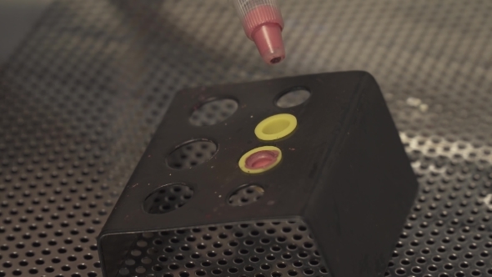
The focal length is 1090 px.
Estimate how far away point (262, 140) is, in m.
0.336
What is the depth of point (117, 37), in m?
0.470
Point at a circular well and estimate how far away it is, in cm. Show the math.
Position in the image: (168, 198)
Opposite edges: (143, 207), (193, 189)
Apparent size = √((193 − 143)² + (207 − 189)²) = 53 px
True size ≈ 1.8 cm
Distance = focal length × true size / apparent size = 1090 × 1.8 / 53 = 37.0 cm
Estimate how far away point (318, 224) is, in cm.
30.0
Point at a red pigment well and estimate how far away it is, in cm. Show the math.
Position in the image: (261, 159)
Opposite edges: (244, 165), (278, 154)
Apparent size = √((278 − 244)² + (165 − 154)²) = 36 px
True size ≈ 1.0 cm
Distance = focal length × true size / apparent size = 1090 × 1.0 / 36 = 30.3 cm
